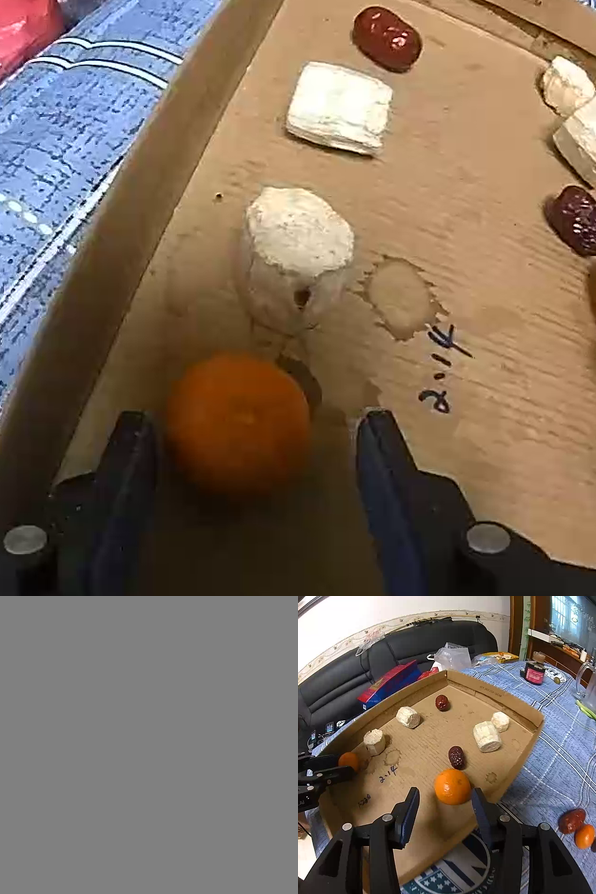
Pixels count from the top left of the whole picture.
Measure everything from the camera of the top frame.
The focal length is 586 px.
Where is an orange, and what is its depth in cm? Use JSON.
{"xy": [237, 423], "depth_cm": 11.9}
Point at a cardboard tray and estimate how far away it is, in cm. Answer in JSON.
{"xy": [165, 147], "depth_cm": 15.5}
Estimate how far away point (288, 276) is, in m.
0.143
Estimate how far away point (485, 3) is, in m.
0.258
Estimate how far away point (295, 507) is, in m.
0.135
